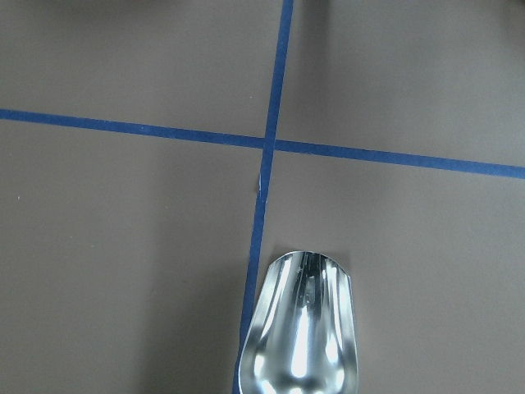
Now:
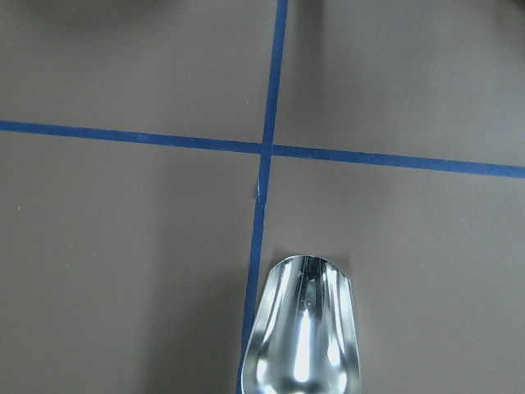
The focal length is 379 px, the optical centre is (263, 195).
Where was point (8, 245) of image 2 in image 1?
[7, 234]
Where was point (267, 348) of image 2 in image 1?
[265, 343]
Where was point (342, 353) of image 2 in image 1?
[340, 350]
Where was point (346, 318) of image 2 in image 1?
[345, 315]
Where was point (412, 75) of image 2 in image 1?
[416, 73]
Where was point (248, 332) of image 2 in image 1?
[246, 327]
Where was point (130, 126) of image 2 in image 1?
[133, 118]
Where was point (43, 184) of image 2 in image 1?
[44, 174]
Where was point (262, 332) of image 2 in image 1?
[261, 326]
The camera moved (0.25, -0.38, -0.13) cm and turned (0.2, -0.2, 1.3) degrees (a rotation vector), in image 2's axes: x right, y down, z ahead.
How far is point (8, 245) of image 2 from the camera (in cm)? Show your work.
In image 1: (7, 234)
Lens distortion: small
With the camera's turn undone = (7, 234) rotated by (-0.2, 0.2, -1.3) degrees = (10, 241)
Disparity in y = 241 - 245 = -4 px, too small to triangulate
Estimated depth ≈ 37.8 cm
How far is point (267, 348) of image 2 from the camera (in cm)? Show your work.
In image 1: (265, 343)
Lens distortion: small
With the camera's turn undone = (265, 343) rotated by (-0.2, 0.2, -1.3) degrees = (270, 344)
Disparity in y = 344 - 348 = -4 px, too small to triangulate
Estimated depth ≈ 33.0 cm
